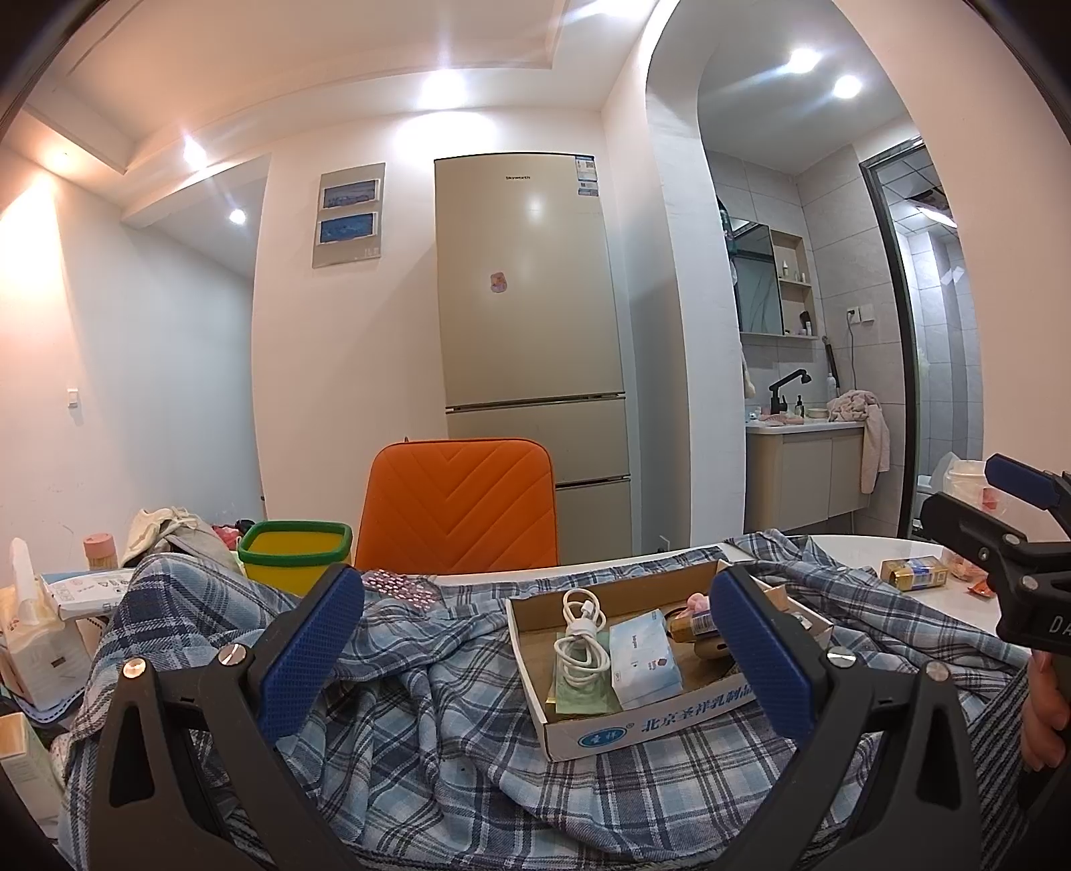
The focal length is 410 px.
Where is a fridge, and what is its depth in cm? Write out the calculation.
Pixel: (526, 291)
Edge pixels: (443, 365), (620, 352)
Size in pixels = √((620 − 443)² + (365 − 352)²) = 177 px
Actual size ≈ 51.2 cm
Distance from the camera = focal length × actual size / size in pixels = 410 × 51.2 / 177 = 118.6 cm
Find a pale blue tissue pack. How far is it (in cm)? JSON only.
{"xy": [644, 669], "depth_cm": 22.1}
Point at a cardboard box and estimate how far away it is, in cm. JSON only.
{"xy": [537, 621], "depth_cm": 37.9}
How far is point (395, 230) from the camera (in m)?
1.513
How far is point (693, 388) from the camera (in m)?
1.289
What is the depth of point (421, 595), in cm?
45.5
